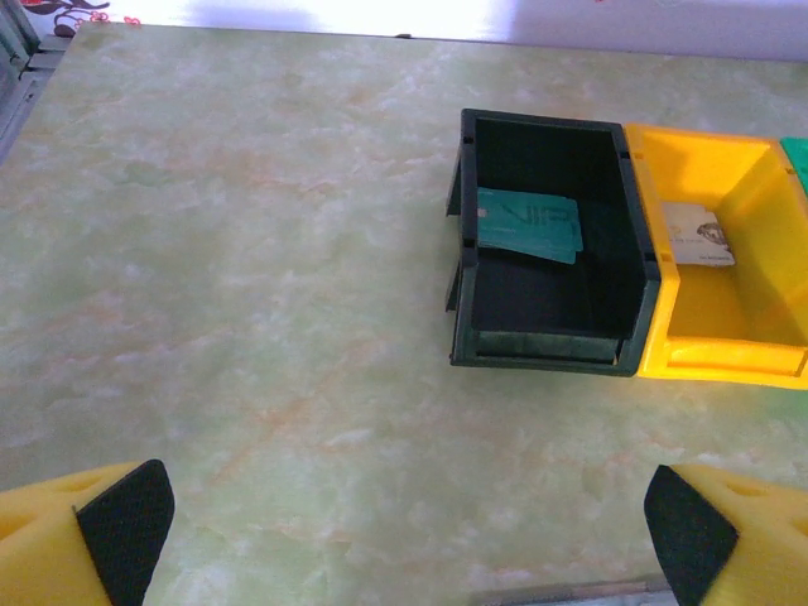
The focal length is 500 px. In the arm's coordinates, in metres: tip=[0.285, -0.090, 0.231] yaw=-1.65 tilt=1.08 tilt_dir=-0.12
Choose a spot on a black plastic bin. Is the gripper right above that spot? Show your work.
Black plastic bin: pixel (543, 347)
Where the gripper would land: (378, 563)
Error right in the picture ≈ 0.096 m
Error up in the picture ≈ 0.120 m
Picture right, in the arm's axes = (cos(yaw), sin(yaw)) = (cos(-1.65), sin(-1.65)) = (-0.079, -0.997)
Picture up, in the arm's axes = (-sin(yaw), cos(yaw)) = (0.997, -0.079)
Move = error right × picture right + error up × picture up = 0.096 × (-0.079, -0.997) + 0.120 × (0.997, -0.079) = (0.112, -0.105) m
Target = tip + move = (0.285, -0.090) + (0.112, -0.105) = (0.397, -0.195) m
Distance to move = √(0.112² + (-0.105)²) = 0.154 m
Lined up (within 0.02 m)? 0.154 ≥ 0.02, so no
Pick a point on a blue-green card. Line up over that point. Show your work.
Blue-green card: pixel (528, 225)
Where the gripper would land: (378, 563)
Error right in the picture ≈ 0.106 m
Error up in the picture ≈ 0.240 m
Picture right, in the arm's axes = (cos(yaw), sin(yaw)) = (cos(-1.65), sin(-1.65)) = (-0.079, -0.997)
Picture up, in the arm's axes = (-sin(yaw), cos(yaw)) = (0.997, -0.079)
Move = error right × picture right + error up × picture up = 0.106 × (-0.079, -0.997) + 0.240 × (0.997, -0.079) = (0.231, -0.125) m
Target = tip + move = (0.285, -0.090) + (0.231, -0.125) = (0.516, -0.215) m
Distance to move = √(0.231² + (-0.125)²) = 0.263 m
Lined up before moving (within 0.02 m)? 0.263 ≥ 0.02, so no
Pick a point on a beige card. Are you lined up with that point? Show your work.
Beige card: pixel (698, 235)
Where the gripper would land: (378, 563)
Error right in the picture ≈ 0.248 m
Error up in the picture ≈ 0.240 m
Picture right, in the arm's axes = (cos(yaw), sin(yaw)) = (cos(-1.65), sin(-1.65)) = (-0.079, -0.997)
Picture up, in the arm's axes = (-sin(yaw), cos(yaw)) = (0.997, -0.079)
Move = error right × picture right + error up × picture up = 0.248 × (-0.079, -0.997) + 0.240 × (0.997, -0.079) = (0.220, -0.266) m
Target = tip + move = (0.285, -0.090) + (0.220, -0.266) = (0.505, -0.356) m
Distance to move = √(0.220² + (-0.266)²) = 0.345 m
Lined up (within 0.02 m)? 0.345 ≥ 0.02, so no
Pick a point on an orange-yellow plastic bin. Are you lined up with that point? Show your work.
Orange-yellow plastic bin: pixel (732, 360)
Where the gripper would land: (378, 563)
Error right in the picture ≈ 0.219 m
Error up in the picture ≈ 0.117 m
Picture right, in the arm's axes = (cos(yaw), sin(yaw)) = (cos(-1.65), sin(-1.65)) = (-0.079, -0.997)
Picture up, in the arm's axes = (-sin(yaw), cos(yaw)) = (0.997, -0.079)
Move = error right × picture right + error up × picture up = 0.219 × (-0.079, -0.997) + 0.117 × (0.997, -0.079) = (0.099, -0.228) m
Target = tip + move = (0.285, -0.090) + (0.099, -0.228) = (0.384, -0.318) m
Distance to move = √(0.099² + (-0.228)²) = 0.249 m
Lined up (within 0.02 m)? 0.249 ≥ 0.02, so no
